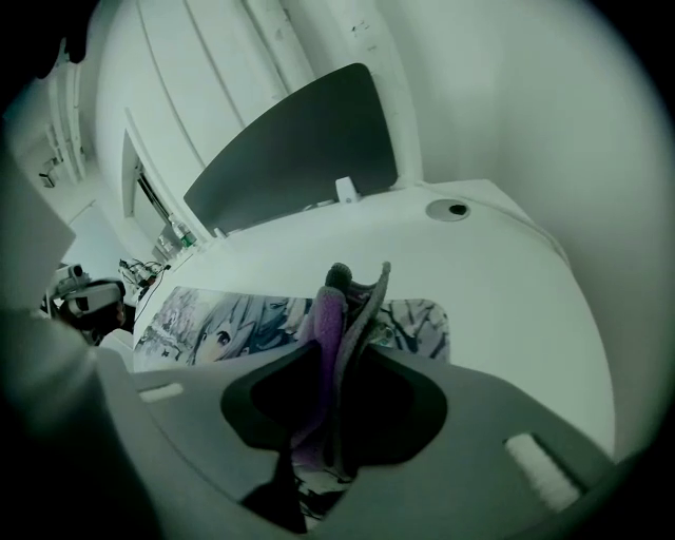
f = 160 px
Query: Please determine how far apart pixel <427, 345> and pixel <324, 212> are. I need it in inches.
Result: Roughly 13.0in
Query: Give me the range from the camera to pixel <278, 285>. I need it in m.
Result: Roughly 0.220m
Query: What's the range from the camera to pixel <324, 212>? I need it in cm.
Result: Roughly 36.0cm
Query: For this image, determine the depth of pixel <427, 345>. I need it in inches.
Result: Roughly 4.0in
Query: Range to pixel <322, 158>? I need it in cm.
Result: Roughly 29.3cm
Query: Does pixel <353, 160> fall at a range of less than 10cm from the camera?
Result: No
